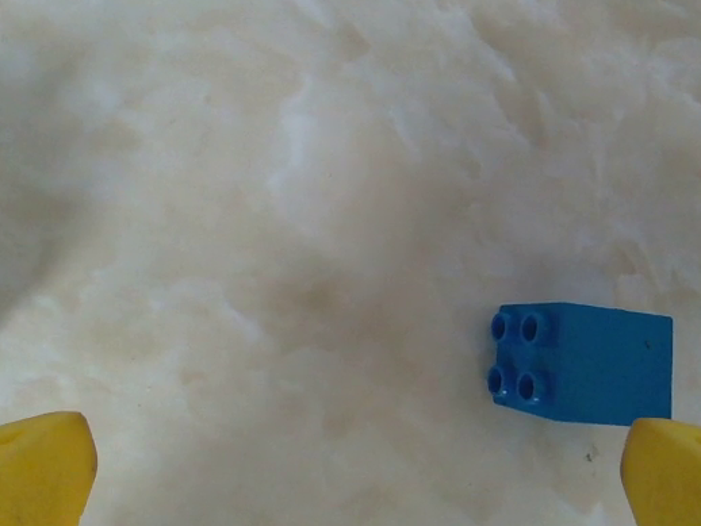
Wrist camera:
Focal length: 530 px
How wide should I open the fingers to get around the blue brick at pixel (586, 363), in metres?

0.031 metres

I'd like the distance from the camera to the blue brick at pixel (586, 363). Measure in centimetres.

14.3 centimetres

